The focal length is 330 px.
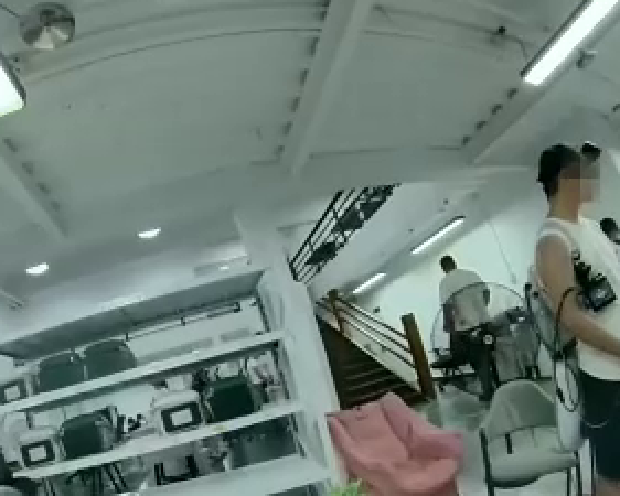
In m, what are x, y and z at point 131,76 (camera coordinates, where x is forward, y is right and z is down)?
(1.758, -0.904, -1.047)

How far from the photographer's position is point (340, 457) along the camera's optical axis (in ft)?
6.272

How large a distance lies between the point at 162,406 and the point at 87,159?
5.854 feet

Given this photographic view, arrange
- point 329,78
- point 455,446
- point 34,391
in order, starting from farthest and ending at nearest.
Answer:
point 329,78, point 455,446, point 34,391

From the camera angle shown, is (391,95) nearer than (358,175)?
Yes

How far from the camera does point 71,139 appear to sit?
185.7 centimetres

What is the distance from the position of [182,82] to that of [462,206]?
4.435 m

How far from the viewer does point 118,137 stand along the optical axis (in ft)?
6.796

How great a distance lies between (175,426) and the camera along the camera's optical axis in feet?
5.236

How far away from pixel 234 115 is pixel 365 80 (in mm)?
967

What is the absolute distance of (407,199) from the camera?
17.601 ft

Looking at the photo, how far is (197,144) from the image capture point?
251.8 centimetres

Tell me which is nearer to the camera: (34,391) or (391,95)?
(34,391)

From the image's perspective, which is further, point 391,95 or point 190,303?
point 391,95

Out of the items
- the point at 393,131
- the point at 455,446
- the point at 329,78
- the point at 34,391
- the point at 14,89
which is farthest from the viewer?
the point at 393,131

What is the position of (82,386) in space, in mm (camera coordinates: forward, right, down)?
(1414, -1218, 704)

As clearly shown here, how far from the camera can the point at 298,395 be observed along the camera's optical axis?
2190mm

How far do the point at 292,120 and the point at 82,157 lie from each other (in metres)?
1.546

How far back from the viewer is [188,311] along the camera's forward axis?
2.379 meters

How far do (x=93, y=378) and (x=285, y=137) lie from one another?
2.351 m

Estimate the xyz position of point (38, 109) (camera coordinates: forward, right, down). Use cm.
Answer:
(154.5, -140.1, -92.6)

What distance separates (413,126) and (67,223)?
3.183 metres

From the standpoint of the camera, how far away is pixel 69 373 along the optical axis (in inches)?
59.95
